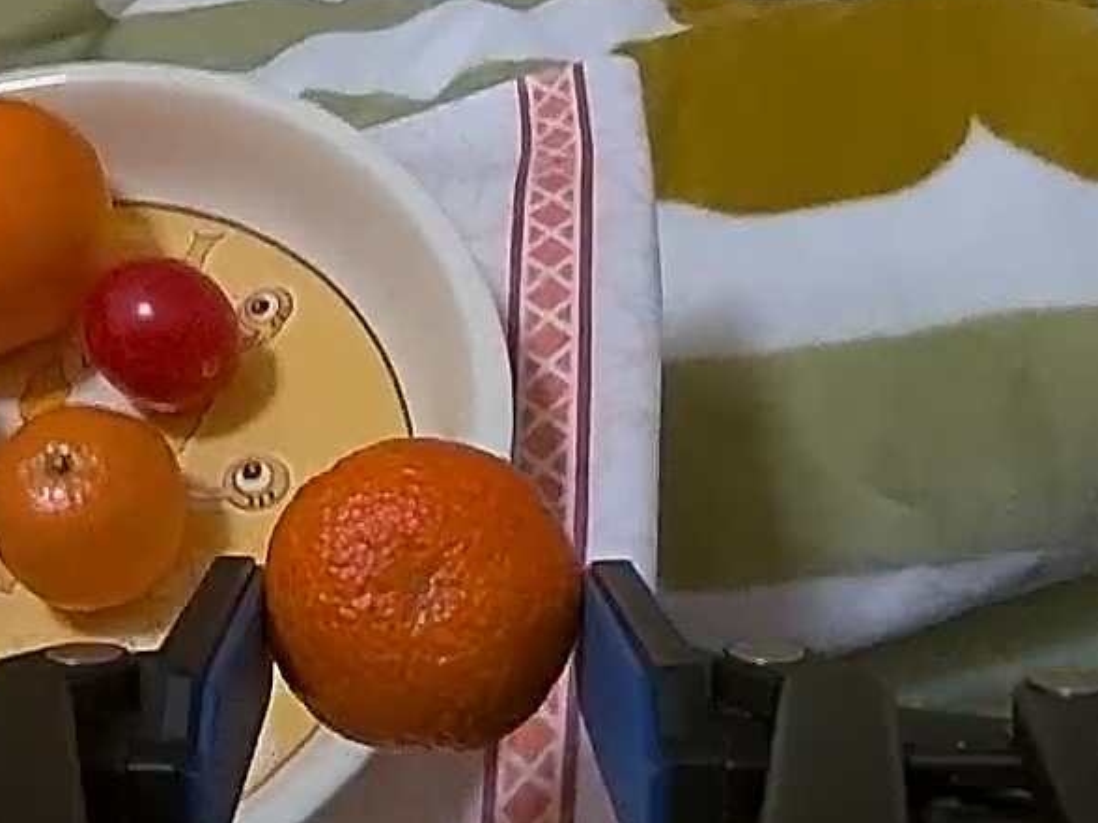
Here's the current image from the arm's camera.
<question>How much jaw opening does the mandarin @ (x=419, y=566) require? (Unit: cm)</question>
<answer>3.0 centimeters</answer>
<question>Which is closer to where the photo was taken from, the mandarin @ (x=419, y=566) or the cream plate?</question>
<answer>the mandarin</answer>
